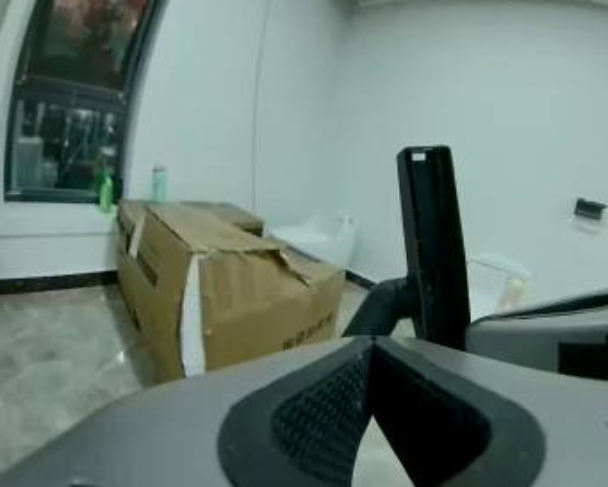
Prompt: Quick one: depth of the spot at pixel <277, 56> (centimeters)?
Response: About 177.2 centimeters from the camera.

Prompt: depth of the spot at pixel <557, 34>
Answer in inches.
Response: Close to 35.7 inches.

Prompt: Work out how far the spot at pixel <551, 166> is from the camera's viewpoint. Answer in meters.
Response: Roughly 1.135 meters from the viewpoint.

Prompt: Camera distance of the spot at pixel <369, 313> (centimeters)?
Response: It's roughly 22.5 centimeters from the lens.

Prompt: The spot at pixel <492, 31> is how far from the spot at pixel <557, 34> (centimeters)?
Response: approx 45.5 centimeters

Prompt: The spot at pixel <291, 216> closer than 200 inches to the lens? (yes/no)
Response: yes

